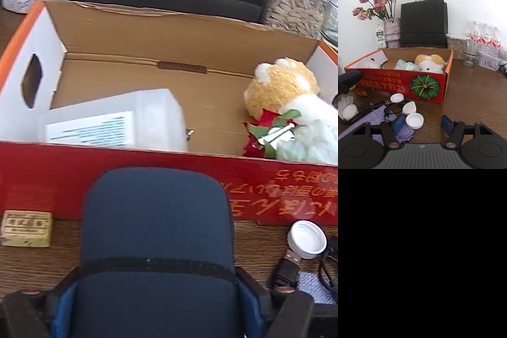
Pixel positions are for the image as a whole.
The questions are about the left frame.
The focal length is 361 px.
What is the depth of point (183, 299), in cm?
11.1
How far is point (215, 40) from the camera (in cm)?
37.9
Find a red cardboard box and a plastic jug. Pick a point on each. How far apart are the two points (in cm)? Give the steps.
Red cardboard box: pixel (46, 180), depth: about 20.3 cm
Plastic jug: pixel (114, 123), depth: about 19.8 cm
Gap across the image: about 5.2 cm
Depth gap = 20.3 - 19.8 = 0.5 cm
Total distance = sqrt(gap across the image^2 + depth gap^2) = sqrt(5.2^2 + 0.5^2) = 5.2 cm
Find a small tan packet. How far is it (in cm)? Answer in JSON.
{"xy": [26, 228], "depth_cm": 21.4}
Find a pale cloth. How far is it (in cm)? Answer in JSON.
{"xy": [312, 147], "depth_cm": 23.5}
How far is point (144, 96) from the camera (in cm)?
20.0
